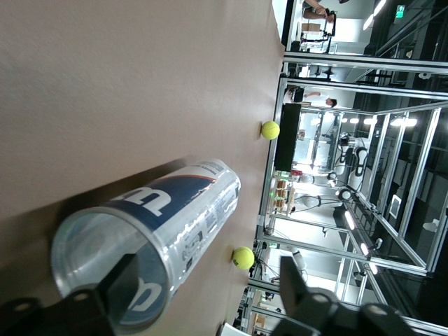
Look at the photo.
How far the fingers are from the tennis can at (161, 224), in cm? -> 4.2
